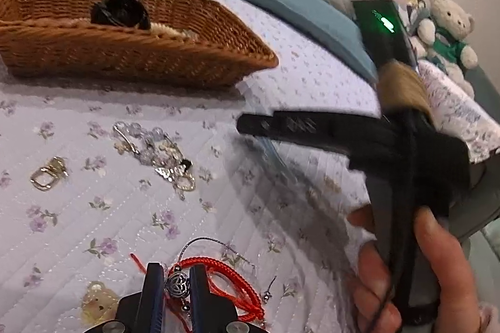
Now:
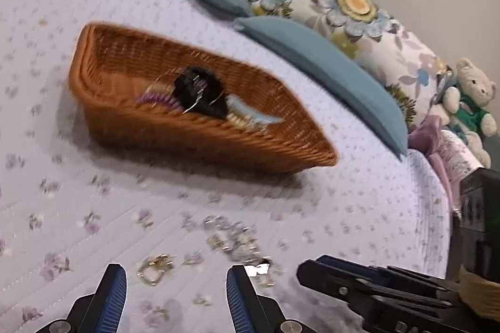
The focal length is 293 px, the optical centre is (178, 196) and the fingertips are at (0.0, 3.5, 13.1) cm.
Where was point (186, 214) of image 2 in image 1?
[94, 124]
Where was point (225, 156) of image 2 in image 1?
[147, 71]
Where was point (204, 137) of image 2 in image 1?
[110, 44]
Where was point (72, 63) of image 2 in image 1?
out of view
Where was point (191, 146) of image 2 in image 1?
[107, 64]
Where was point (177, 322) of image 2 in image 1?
[68, 226]
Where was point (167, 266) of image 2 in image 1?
[61, 170]
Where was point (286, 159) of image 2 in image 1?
[217, 65]
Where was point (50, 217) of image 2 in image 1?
out of view
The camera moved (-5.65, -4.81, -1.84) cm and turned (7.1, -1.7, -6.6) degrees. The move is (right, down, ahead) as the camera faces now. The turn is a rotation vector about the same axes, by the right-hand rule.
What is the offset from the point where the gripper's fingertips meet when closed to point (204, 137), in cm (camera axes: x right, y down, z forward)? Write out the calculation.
Same point in image 1: (110, 44)
Lens distortion: too large to triangulate
Depth by eye ~ 23.2 cm
Right of the camera = (x - centre x) * depth / focal length = (204 - 178) * 23.2 / 293 = 2.1 cm
Down from the camera = (y - centre y) * depth / focal length = (137 - 196) * 23.2 / 293 = -4.7 cm
From the fingertips = (right, down, depth) - fingertips = (2.1, -4.7, 23.2) - (0.0, 3.5, 13.1) = (2.1, -8.2, 10.1) cm
Between the fingers? no
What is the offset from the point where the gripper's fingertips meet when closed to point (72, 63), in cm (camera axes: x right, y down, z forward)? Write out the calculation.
Same point in image 1: out of view, so can't triangulate
Depth by eye ~ 21.0 cm
Right of the camera ~ -8.6 cm
Down from the camera ~ -10.9 cm
From the fingertips = (right, down, depth) - fingertips = (-8.6, -10.9, 21.0) - (0.0, 3.5, 13.1) = (-8.6, -14.4, 7.9) cm
Between the fingers? no
